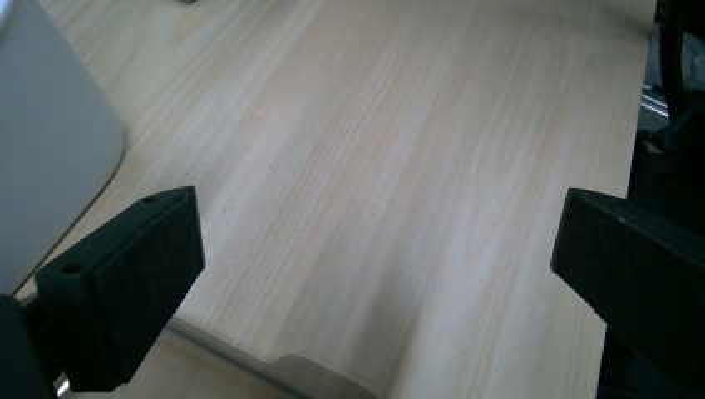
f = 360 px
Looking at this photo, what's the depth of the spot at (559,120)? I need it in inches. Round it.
Somewhere near 8 inches.
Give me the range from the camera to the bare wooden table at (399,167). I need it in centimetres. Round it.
Its depth is about 17 centimetres.
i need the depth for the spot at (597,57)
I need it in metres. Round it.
It's 0.22 metres away.
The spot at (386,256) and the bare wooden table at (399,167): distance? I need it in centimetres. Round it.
Roughly 4 centimetres.
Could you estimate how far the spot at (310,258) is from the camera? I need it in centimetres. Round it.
About 15 centimetres.
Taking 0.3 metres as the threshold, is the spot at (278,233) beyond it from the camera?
No.
